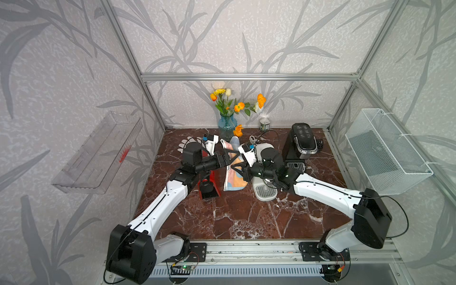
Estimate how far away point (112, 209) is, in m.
0.785
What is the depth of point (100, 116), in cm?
72.0
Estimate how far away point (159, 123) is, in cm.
119.5
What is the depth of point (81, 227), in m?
0.631
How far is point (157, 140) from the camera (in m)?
1.200
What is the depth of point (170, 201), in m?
0.501
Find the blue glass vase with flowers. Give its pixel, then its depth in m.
(228, 129), 1.078 m
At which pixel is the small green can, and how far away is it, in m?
(264, 124), 1.180 m
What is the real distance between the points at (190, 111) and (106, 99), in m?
0.491
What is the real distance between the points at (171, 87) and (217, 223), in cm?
79.8
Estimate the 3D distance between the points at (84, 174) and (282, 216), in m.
0.840
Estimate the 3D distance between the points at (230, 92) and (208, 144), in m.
0.433
